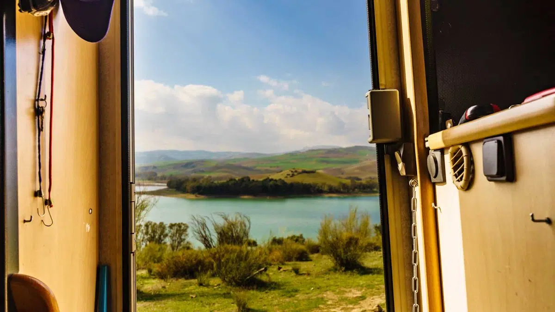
1. Can I get the width of the hanging rope seen at (41, 119)? Tell me briefly.
The span of the hanging rope seen at (41, 119) from edge to edge is 0.4 in.
2. Quick question, how long is the hanging rope seen at (41, 119)? Tell me briefly.
The longest visible dimension of the hanging rope seen at (41, 119) is 14.9 in.
3. what is distance of the hanging rope seen at (41, 119) to the camera
Tell me briefly.
The distance between the lens and the hanging rope seen at (41, 119) is 32.0 in.
4. Along its longest axis, how long is the red object seen at (52, 109)? Tell me briefly.
A ruler laid along the red object seen at (52, 109) would read about 15.0 in.
5. Depth reading at the red object seen at (52, 109)? Tell me briefly.
The distance from the camera to the red object seen at (52, 109) is 32.9 in.
